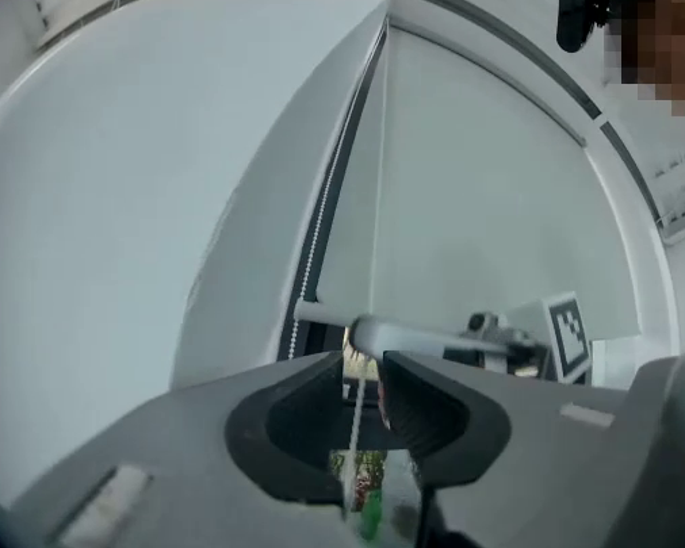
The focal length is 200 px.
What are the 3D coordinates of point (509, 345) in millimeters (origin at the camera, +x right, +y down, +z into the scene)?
(108, 49, 107)

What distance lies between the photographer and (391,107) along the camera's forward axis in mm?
350

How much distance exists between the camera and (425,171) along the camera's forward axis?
12.54 inches

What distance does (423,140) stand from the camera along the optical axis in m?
0.340

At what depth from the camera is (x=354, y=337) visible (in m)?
0.120

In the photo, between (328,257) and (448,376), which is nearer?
(448,376)

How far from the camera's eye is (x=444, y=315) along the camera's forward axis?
26.2cm

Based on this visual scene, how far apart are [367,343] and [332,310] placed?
126 millimetres

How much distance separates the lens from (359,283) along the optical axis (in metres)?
0.253

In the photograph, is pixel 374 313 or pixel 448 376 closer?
pixel 448 376

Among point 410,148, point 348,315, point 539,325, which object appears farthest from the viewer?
point 410,148

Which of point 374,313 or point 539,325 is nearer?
point 539,325

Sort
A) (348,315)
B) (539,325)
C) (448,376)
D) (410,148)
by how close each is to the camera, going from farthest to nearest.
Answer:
(410,148) > (348,315) > (539,325) > (448,376)

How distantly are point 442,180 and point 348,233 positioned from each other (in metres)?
0.213

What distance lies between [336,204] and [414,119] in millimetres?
298

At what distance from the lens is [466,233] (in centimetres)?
30.2

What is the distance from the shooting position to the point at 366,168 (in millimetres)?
297

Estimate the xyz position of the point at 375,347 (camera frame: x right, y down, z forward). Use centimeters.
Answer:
(1.9, 4.2, 11.4)

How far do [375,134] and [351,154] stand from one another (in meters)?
0.080

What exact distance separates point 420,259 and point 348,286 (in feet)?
0.366

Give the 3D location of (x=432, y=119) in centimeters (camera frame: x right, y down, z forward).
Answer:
(20.1, -35.0, 36.2)

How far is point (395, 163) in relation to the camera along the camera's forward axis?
1.021ft

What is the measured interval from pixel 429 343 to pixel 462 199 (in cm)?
31.8
